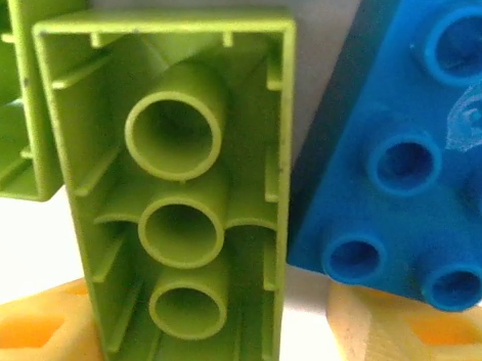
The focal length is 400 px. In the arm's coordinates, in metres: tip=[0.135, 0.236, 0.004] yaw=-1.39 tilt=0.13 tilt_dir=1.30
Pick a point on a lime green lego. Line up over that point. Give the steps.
Lime green lego: at (177, 233)
Going straight down, the gripper lands at: (234, 288)
Gap right in the image ≈ -0.008 m
Gap up in the image ≈ 0.028 m
Image right, in the arm's axes = (cos(yaw), sin(yaw)) = (cos(-1.39), sin(-1.39)) = (0.180, -0.984)
Image up, in the arm's axes = (-sin(yaw), cos(yaw)) = (0.984, 0.180)
Move = gap right * image right + gap up * image up = -0.008 * (0.180, -0.984) + 0.028 * (0.984, 0.180) = (0.026, 0.013) m
New position = tip + move = (0.135, 0.236) + (0.026, 0.013) = (0.161, 0.249) m
Distance to move = sqrt(0.026^2 + 0.013^2) = 0.029 m
Lined up to begin with (within 0.02 m)? 0.029 >= 0.02, so no
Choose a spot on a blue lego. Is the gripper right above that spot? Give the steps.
Blue lego: at (428, 165)
Going straight down, the gripper lands at: (234, 288)
Gap right in the image ≈ 0.028 m
Gap up in the image ≈ 0.045 m
Image right, in the arm's axes = (cos(yaw), sin(yaw)) = (cos(-1.39), sin(-1.39)) = (0.180, -0.984)
Image up, in the arm's axes = (-sin(yaw), cos(yaw)) = (0.984, 0.180)
Move = gap right * image right + gap up * image up = 0.028 * (0.180, -0.984) + 0.045 * (0.984, 0.180) = (0.049, -0.019) m
New position = tip + move = (0.135, 0.236) + (0.049, -0.019) = (0.184, 0.217) m
Distance to move = sqrt(0.049^2 + (-0.019)^2) = 0.053 m
Lined up (within 0.02 m)? 0.053 >= 0.02, so no
